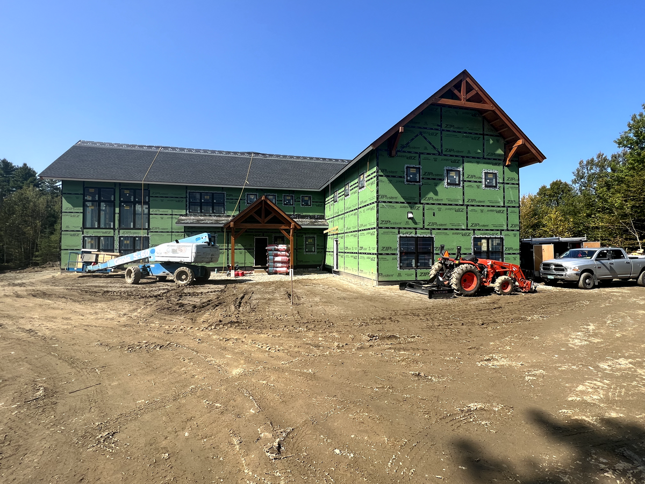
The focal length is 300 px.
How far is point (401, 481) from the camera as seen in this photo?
8.35 feet

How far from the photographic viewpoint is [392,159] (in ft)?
49.3

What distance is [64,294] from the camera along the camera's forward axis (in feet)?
38.6

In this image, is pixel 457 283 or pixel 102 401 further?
pixel 457 283

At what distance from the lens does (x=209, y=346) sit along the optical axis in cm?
604

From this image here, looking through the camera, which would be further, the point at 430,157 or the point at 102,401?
the point at 430,157

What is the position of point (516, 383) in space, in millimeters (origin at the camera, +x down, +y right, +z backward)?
(2108, 2895, -4422)

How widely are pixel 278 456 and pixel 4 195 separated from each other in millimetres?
64959

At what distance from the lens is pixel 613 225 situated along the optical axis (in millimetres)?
26219

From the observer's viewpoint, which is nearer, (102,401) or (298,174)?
(102,401)

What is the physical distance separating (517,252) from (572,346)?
1219 centimetres

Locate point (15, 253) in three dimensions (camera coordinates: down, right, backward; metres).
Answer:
(1.08, -30.10, -29.00)

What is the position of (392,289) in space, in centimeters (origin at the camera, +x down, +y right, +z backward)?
(219, 327, -1378)

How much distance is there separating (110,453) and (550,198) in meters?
62.0

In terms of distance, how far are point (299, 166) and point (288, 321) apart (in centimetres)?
2189

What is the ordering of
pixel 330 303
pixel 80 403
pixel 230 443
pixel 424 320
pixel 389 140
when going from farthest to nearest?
pixel 389 140 → pixel 330 303 → pixel 424 320 → pixel 80 403 → pixel 230 443

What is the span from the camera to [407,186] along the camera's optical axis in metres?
15.2

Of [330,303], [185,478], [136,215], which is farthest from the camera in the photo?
[136,215]

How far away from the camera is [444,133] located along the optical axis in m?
15.8

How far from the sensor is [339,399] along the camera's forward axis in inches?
154

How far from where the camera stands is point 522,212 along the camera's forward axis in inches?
1583

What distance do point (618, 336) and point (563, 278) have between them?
8.49 m

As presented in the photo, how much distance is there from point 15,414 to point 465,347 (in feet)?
23.2
